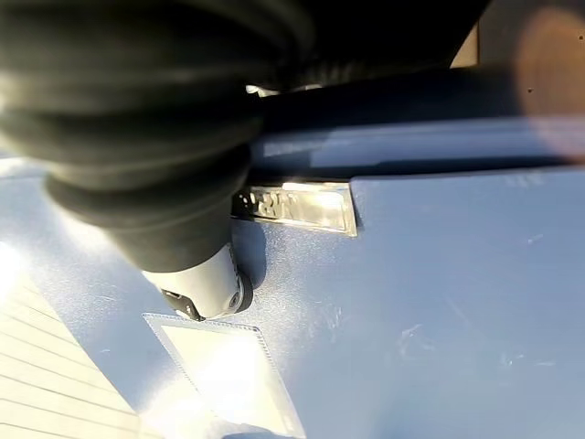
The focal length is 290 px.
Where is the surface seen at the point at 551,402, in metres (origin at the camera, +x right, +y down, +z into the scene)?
(0.088, 0.055, 0.090)

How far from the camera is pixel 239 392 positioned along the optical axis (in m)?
0.150

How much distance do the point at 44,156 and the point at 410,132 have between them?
7.4cm

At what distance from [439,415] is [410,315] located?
0.058 metres

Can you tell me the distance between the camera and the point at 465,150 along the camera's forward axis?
2.41 inches

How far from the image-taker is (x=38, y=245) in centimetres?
12.7

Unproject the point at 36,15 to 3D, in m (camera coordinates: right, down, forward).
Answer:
(-0.035, -0.031, 0.040)

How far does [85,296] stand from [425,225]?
6.20 inches

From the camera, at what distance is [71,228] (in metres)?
0.112

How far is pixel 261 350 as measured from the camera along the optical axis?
0.406 feet

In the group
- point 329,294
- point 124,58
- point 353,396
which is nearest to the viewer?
point 124,58

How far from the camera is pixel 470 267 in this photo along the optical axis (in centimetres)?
7.4

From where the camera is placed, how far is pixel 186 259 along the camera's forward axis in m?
0.076

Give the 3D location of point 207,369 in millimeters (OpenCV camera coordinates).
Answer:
(-38, 72, 149)

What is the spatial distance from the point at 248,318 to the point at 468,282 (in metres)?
0.078

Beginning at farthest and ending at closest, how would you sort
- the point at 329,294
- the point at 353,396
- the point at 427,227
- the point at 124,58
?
the point at 353,396, the point at 329,294, the point at 427,227, the point at 124,58

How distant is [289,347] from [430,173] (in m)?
0.085

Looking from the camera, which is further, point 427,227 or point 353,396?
point 353,396

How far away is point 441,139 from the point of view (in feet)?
0.202

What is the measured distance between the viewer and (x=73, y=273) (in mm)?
134

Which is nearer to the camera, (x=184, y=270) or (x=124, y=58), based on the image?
(x=124, y=58)

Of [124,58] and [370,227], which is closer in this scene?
[124,58]
